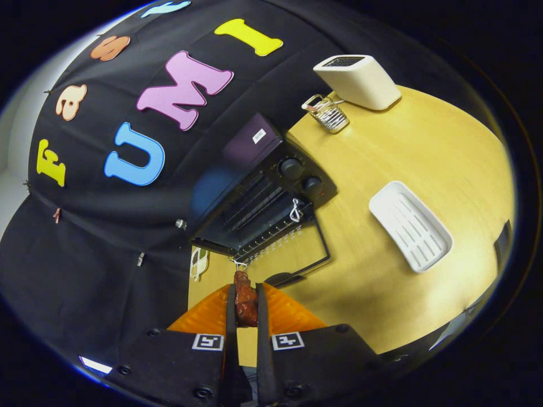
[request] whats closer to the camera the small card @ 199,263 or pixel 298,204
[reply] pixel 298,204
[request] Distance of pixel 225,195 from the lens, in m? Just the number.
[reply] 0.322
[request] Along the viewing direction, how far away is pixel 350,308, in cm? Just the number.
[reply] 23.8
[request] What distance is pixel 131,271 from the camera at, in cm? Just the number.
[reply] 76.6
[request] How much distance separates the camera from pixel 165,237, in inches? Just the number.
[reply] 37.0
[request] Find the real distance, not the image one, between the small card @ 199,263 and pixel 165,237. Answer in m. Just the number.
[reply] 0.431
